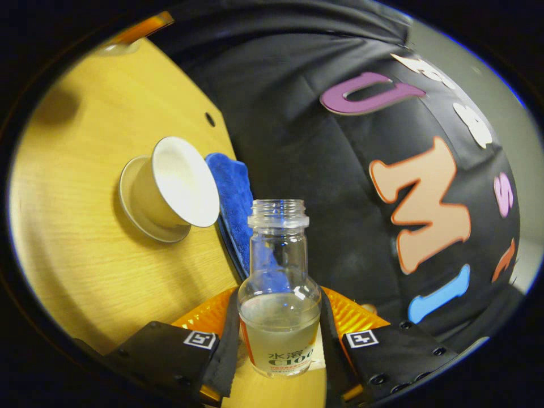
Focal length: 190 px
the point at [287, 163] depth - 49 centimetres
distance between the point at [270, 276] and the point at [291, 169] - 42 centimetres
Distance (the point at [221, 80], the point at [287, 163]) - 50 centimetres
sensor-to-point at [270, 276] distance - 10 centimetres
